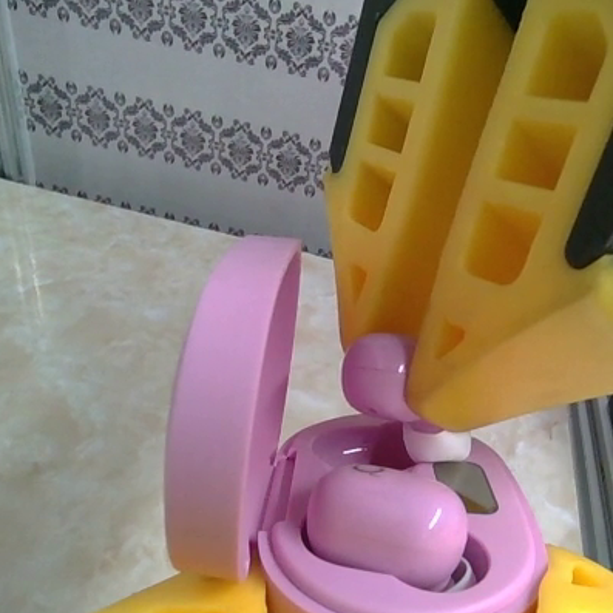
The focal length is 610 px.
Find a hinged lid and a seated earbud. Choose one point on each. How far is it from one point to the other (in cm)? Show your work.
Hinged lid: at (232, 374), depth ~ 6.1 cm
Seated earbud: at (377, 519), depth ~ 7.5 cm
Difference in the image plane ~ 2.3 cm
Depth difference = 7.5 - 6.1 = 1.4 cm
Total distance = sqrt(difference in the image plane**2 + depth difference**2) = sqrt(2.3**2 + 1.4**2) = 2.7 cm
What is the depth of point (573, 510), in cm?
44.2
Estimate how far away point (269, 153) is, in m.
0.715
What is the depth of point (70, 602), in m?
0.317
